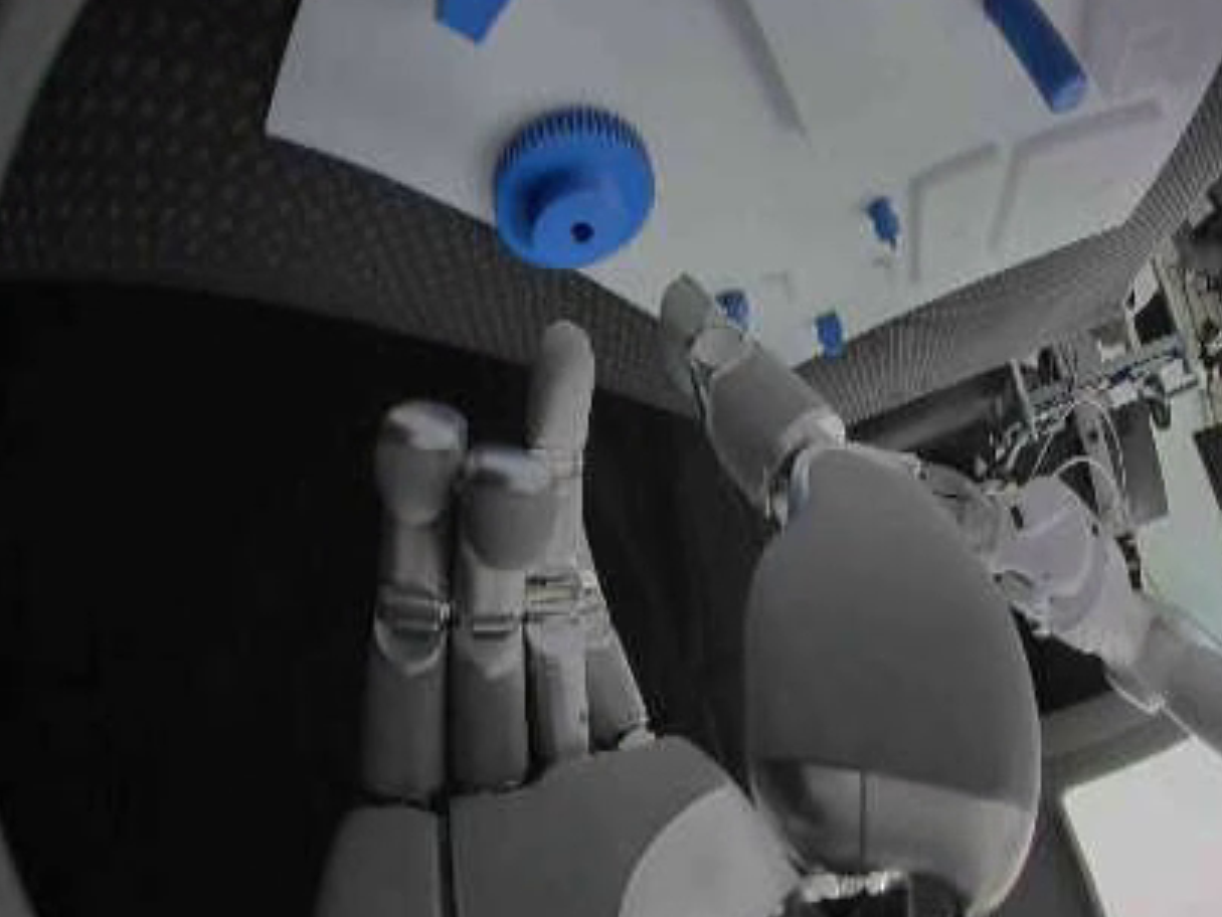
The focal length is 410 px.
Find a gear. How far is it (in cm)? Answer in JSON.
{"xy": [574, 182], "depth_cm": 11.9}
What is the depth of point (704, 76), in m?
0.107
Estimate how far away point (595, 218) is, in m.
0.133
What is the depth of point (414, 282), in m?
0.166
